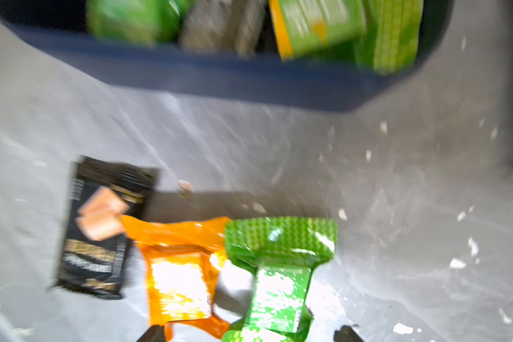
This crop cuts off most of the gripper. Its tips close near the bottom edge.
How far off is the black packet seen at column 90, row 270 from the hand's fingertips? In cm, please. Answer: 11.7
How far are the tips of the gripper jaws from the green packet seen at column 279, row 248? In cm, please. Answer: 6.2
